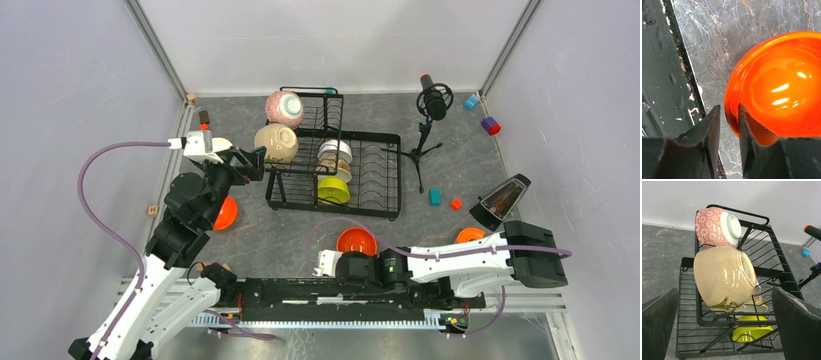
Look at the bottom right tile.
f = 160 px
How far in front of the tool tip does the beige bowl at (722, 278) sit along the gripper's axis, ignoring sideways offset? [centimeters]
5.3 cm
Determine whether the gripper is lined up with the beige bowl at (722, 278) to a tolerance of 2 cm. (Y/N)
N
